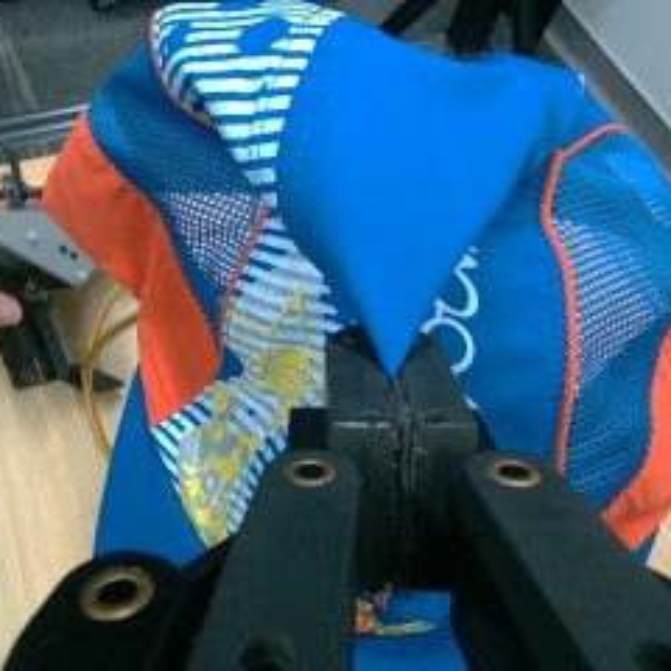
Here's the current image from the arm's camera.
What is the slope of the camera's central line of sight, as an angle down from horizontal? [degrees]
Around 62 degrees
